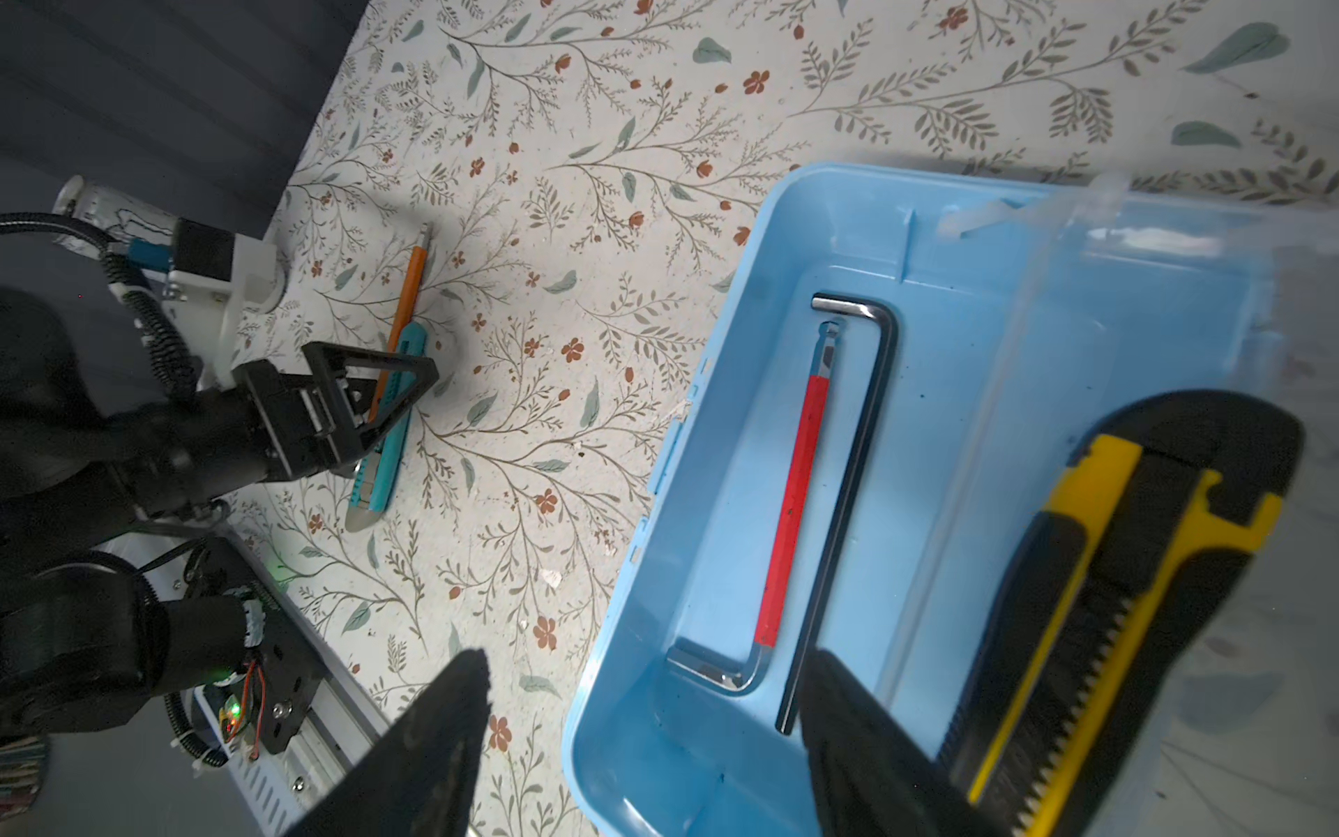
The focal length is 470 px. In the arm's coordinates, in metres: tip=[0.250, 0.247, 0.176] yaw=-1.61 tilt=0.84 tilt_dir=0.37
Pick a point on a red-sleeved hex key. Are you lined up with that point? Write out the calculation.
Red-sleeved hex key: pixel (793, 508)
Going straight down, the gripper lands at: (769, 603)
Error right in the picture ~ 0.015 m
Error up in the picture ~ 0.042 m
Picture right, in the arm's axes = (cos(yaw), sin(yaw)) = (cos(-1.61), sin(-1.61)) = (-0.039, -0.999)
Picture up, in the arm's axes = (-sin(yaw), cos(yaw)) = (0.999, -0.039)
Move = error right * picture right + error up * picture up = 0.015 * (-0.039, -0.999) + 0.042 * (0.999, -0.039) = (0.041, -0.017) m
Target = tip + move = (0.250, 0.247) + (0.041, -0.017) = (0.291, 0.230) m
Distance to move = sqrt(0.041**2 + (-0.017)**2) = 0.044 m
Lined up (within 0.02 m)? 0.044 >= 0.02, so no
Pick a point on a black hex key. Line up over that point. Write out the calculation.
Black hex key: pixel (858, 448)
Going straight down, the gripper lands at: (769, 603)
Error right in the picture ~ 0.048 m
Error up in the picture ~ 0.067 m
Picture right, in the arm's axes = (cos(yaw), sin(yaw)) = (cos(-1.61), sin(-1.61)) = (-0.039, -0.999)
Picture up, in the arm's axes = (-sin(yaw), cos(yaw)) = (0.999, -0.039)
Move = error right * picture right + error up * picture up = 0.048 * (-0.039, -0.999) + 0.067 * (0.999, -0.039) = (0.065, -0.051) m
Target = tip + move = (0.250, 0.247) + (0.065, -0.051) = (0.315, 0.196) m
Distance to move = sqrt(0.065**2 + (-0.051)**2) = 0.083 m
Lined up already (within 0.02 m)? 0.083 >= 0.02, so no
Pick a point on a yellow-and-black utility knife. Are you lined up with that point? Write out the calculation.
Yellow-and-black utility knife: pixel (1109, 616)
Going straight down, the gripper lands at: (769, 603)
Error right in the picture ~ 0.102 m
Error up in the picture ~ 0.006 m, after correcting for the viewing angle (in raw pixels, the point is below the landing spot)
Picture right, in the arm's axes = (cos(yaw), sin(yaw)) = (cos(-1.61), sin(-1.61)) = (-0.039, -0.999)
Picture up, in the arm's axes = (-sin(yaw), cos(yaw)) = (0.999, -0.039)
Move = error right * picture right + error up * picture up = 0.102 * (-0.039, -0.999) + 0.006 * (0.999, -0.039) = (0.002, -0.102) m
Target = tip + move = (0.250, 0.247) + (0.002, -0.102) = (0.252, 0.145) m
Distance to move = sqrt(0.002**2 + (-0.102)**2) = 0.102 m
Lined up (within 0.02 m)? 0.102 >= 0.02, so no
